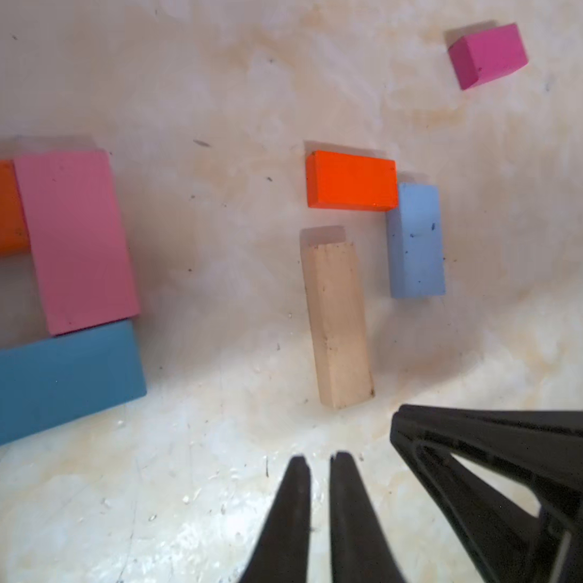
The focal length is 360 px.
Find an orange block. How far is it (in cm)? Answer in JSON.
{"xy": [350, 182], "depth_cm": 18.6}
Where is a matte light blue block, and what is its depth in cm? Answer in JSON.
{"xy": [1, 396], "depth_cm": 11.6}
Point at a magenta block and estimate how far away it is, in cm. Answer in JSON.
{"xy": [488, 53], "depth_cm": 24.1}
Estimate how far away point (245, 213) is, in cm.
17.3
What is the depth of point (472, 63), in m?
0.234
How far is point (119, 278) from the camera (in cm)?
13.4
